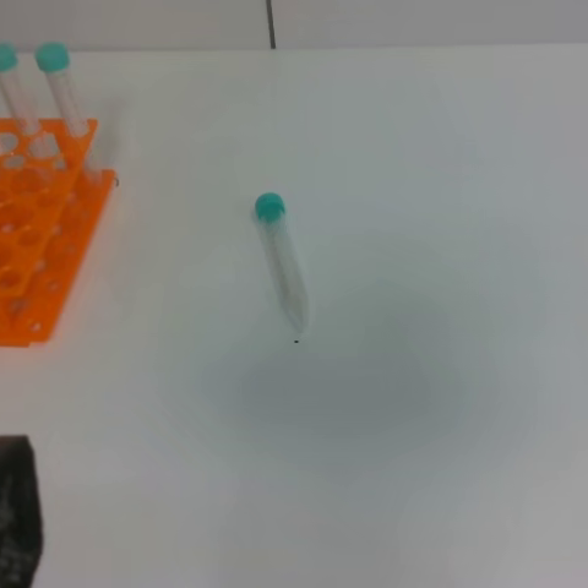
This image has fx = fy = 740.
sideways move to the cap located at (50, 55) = 162 mm left.
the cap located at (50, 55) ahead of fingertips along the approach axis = 410 mm.
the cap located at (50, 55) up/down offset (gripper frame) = 35 mm up.
